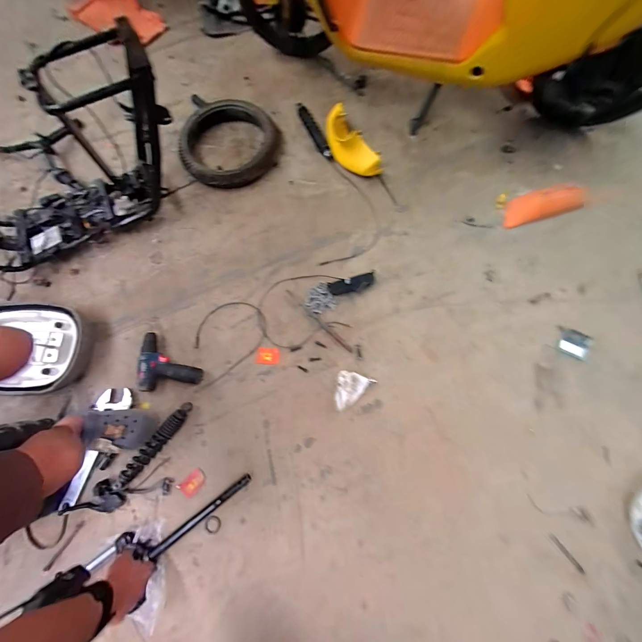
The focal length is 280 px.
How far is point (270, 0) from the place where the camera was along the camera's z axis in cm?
88.1

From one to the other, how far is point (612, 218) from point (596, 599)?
1.143 meters

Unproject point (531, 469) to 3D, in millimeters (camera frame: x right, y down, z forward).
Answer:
(599, 423, 798)

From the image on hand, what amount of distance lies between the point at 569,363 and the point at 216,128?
4.823 ft

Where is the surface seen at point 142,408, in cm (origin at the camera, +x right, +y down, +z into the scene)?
(-53.7, 26.4, 84.4)

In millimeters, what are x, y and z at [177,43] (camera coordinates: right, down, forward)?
(-544, -1051, 1061)

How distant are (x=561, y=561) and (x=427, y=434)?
1.517 feet

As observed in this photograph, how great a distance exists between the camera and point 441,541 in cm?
74.9

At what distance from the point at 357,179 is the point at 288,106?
404 mm

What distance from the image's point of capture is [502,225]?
38.79 inches

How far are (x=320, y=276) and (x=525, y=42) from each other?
0.837 metres

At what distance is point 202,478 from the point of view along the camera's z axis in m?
0.807

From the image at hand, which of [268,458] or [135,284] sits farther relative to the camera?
[135,284]

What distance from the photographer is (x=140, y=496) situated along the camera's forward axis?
0.808 metres

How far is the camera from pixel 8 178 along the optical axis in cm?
100.8

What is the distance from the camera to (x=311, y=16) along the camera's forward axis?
92.4 cm

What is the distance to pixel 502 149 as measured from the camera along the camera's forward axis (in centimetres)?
105.3

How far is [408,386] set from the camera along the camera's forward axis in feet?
2.842

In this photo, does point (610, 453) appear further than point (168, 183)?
No

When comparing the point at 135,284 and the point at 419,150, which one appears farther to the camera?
the point at 419,150

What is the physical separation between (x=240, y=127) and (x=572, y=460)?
153.5cm
